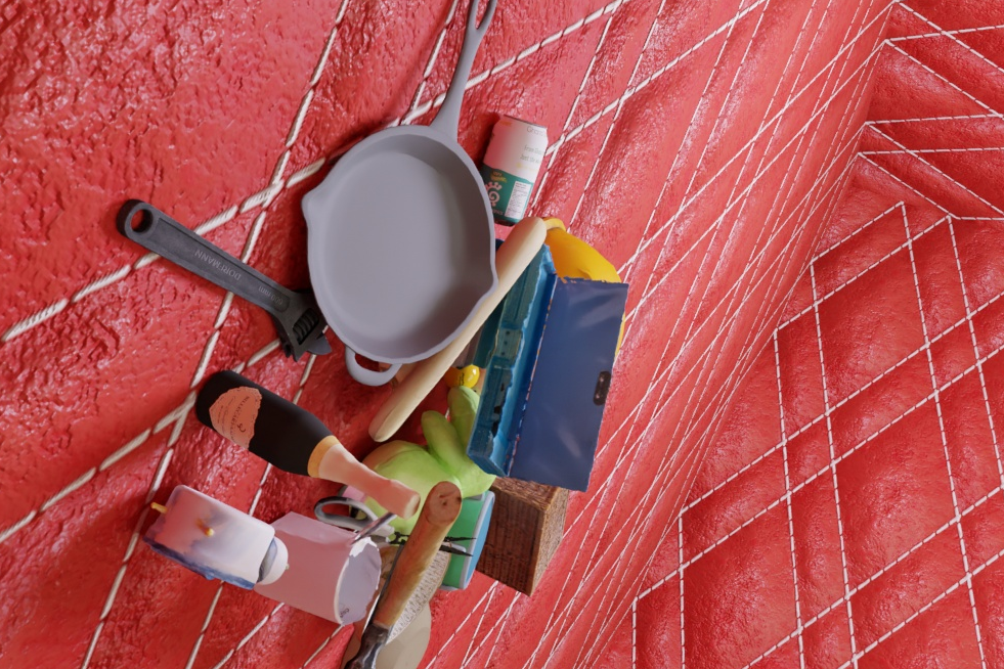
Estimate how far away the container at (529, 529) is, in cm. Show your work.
Edges: (533, 482), (513, 589)
Actual size ≈ 14.5 cm
Apparent size = √((533 − 513)² + (589 − 482)²) = 109 px
Focal length ≈ 940 px
Distance = focal length × actual size ÷ apparent size = 940 × 14.5 ÷ 109 = 125.0 cm
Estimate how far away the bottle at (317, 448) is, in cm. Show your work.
Edges: (200, 388), (419, 508)
Actual size ≈ 17.7 cm
Apparent size = √((419 − 200)² + (508 − 388)²) = 250 px
Distance = focal length × actual size ÷ apparent size = 940 × 17.7 ÷ 250 = 66.6 cm
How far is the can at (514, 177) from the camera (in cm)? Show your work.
Edges: (531, 122), (498, 222)
Actual size ≈ 10.3 cm
Apparent size = √((531 − 498)² + (222 − 122)²) = 105 px
Distance = focal length × actual size ÷ apparent size = 940 × 10.3 ÷ 105 = 92.2 cm
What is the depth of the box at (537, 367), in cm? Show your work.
Edges: (545, 245), (500, 476)
Actual size ≈ 23.4 cm
Apparent size = √((545 − 500)² + (476 − 245)²) = 235 px
Distance = focal length × actual size ÷ apparent size = 940 × 23.4 ÷ 235 = 93.6 cm
